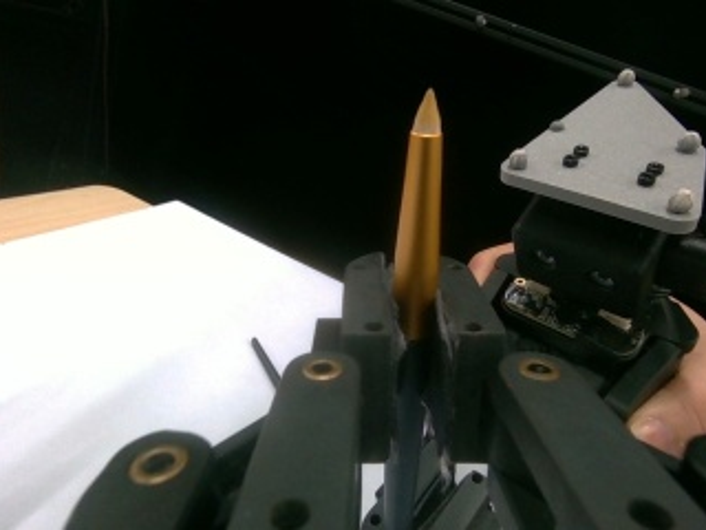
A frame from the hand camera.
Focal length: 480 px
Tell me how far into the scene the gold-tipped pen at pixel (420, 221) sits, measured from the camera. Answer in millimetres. about 86 mm
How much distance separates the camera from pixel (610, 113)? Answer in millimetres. about 168 mm
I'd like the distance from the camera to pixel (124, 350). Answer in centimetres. about 31.6 cm
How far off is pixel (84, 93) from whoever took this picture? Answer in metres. about 1.206 m
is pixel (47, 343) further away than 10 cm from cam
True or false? true
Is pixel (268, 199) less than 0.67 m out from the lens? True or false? false
